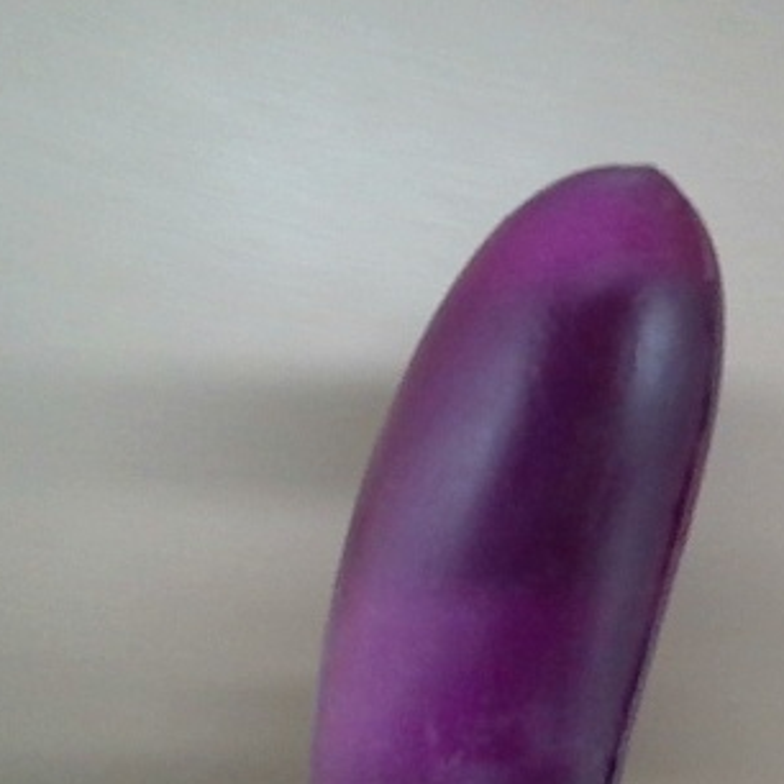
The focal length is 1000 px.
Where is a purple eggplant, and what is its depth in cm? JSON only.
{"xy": [523, 508], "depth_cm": 9.6}
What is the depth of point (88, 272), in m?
0.244
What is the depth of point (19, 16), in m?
0.229
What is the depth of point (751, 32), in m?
0.244
